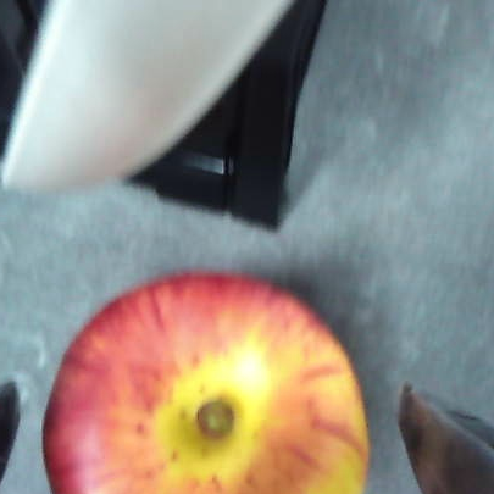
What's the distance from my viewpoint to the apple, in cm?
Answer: 10.5
